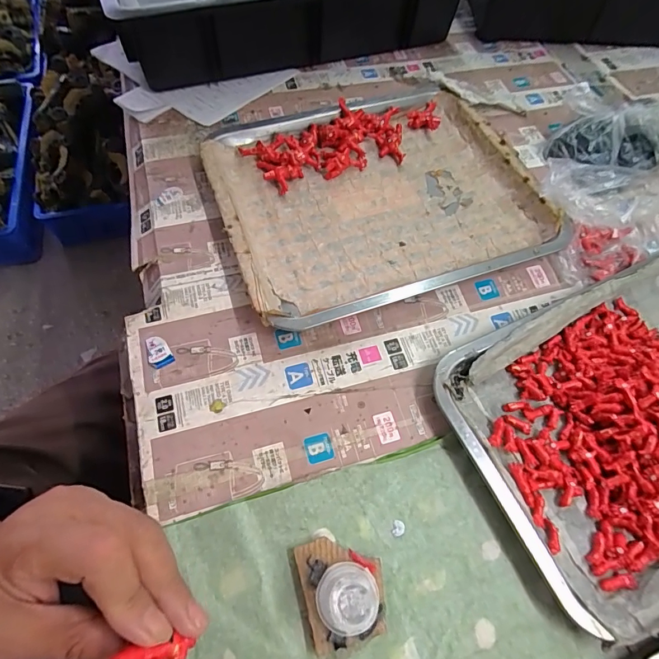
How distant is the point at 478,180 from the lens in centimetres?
45.7

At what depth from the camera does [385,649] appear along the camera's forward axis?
0.874 feet

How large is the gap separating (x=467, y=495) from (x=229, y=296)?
25.1cm

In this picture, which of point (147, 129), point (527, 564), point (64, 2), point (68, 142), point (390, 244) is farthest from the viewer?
point (64, 2)

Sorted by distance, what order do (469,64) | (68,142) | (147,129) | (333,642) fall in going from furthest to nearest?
1. (68,142)
2. (469,64)
3. (147,129)
4. (333,642)

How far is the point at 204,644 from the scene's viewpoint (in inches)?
10.26

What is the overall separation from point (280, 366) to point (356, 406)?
6.9cm

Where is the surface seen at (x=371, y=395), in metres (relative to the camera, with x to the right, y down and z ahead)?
(0.034, 0.053, 0.340)

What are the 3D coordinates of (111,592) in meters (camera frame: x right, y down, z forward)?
(-0.095, 0.114, 0.183)

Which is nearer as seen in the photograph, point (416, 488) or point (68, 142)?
point (416, 488)

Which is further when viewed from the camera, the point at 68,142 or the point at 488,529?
the point at 68,142

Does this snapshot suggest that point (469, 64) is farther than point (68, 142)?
No

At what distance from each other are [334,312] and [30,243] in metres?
1.222

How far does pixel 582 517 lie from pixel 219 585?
26.0 cm

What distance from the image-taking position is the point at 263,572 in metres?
0.278

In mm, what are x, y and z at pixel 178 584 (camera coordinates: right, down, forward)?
(-75, 126, 208)

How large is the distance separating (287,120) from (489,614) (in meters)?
0.483

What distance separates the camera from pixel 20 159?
1217 millimetres

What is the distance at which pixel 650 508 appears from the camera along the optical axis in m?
0.293

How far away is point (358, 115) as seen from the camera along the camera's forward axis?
47.3cm

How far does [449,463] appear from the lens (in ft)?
1.048

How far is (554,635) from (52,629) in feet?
0.963

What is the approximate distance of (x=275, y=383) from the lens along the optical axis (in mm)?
339
